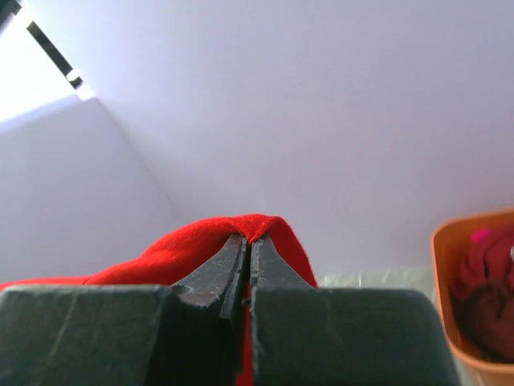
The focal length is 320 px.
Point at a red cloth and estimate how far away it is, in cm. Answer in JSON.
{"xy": [483, 291], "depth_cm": 63.0}
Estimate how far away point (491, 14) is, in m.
0.551
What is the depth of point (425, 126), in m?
0.696
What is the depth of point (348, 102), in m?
0.735
